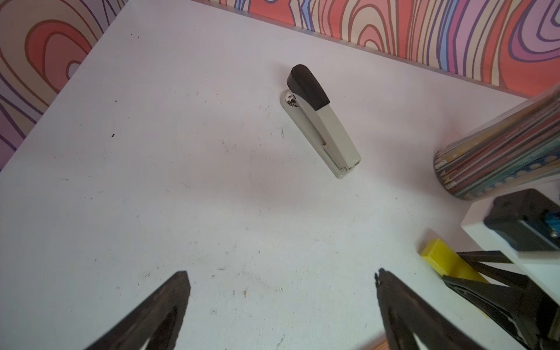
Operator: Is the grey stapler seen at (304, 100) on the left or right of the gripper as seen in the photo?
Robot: right
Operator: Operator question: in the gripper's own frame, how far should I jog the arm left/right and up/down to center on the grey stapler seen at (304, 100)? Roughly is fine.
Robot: 3 centimeters right, then 5 centimeters up
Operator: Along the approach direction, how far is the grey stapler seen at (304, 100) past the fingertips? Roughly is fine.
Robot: 20 centimeters
